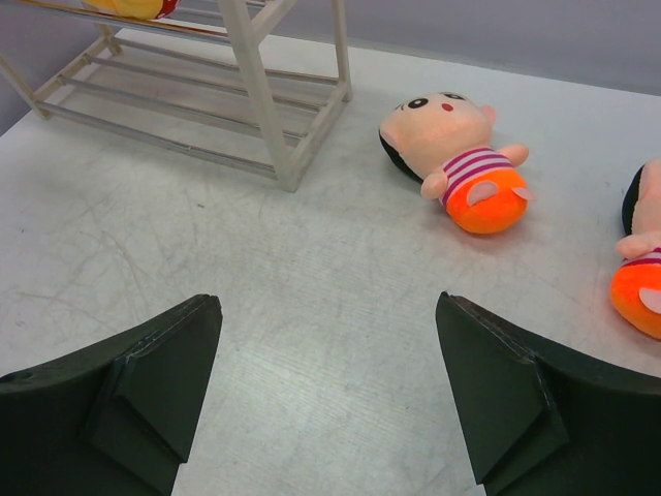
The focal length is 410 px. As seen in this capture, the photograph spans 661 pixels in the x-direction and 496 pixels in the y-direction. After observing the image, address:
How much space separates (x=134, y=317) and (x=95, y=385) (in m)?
0.389

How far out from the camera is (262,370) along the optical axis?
379 mm

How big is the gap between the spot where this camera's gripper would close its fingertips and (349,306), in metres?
0.259

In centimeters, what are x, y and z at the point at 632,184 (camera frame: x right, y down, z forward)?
(28.6, -5.8, 37.8)

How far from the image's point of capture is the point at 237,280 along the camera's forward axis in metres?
0.434

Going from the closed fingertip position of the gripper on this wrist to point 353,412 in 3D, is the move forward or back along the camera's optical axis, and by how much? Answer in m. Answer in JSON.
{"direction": "forward", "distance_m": 0.201}

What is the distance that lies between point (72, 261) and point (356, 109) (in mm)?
406

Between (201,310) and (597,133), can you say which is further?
(597,133)

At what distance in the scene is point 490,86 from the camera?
21.65 inches

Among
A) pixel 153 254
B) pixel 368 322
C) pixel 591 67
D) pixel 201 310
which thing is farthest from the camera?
pixel 591 67

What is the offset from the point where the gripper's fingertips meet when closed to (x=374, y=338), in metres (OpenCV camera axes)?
(0.046, 0.068, 0.234)

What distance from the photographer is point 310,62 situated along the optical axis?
0.621 meters

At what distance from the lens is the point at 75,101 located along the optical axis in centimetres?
64.4

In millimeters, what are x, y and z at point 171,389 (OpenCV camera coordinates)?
(-42, 38, 108)

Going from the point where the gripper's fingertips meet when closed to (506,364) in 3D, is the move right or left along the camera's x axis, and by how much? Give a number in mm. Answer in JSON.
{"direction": "right", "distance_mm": 42}

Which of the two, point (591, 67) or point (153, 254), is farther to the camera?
point (591, 67)

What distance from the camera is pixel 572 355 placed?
0.278 ft

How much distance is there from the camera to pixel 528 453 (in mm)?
80

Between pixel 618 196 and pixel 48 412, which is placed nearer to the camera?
pixel 48 412

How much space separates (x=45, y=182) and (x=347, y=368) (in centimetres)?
48.7

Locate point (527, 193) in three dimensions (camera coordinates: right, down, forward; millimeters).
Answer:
(187, -50, 380)

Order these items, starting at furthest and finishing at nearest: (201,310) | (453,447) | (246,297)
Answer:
(246,297) > (453,447) > (201,310)

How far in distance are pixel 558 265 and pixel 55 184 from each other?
2.059ft

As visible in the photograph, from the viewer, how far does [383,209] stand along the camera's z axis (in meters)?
0.462

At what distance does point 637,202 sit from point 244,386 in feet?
1.301

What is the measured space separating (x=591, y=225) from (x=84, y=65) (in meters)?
0.767

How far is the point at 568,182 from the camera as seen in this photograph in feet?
1.480
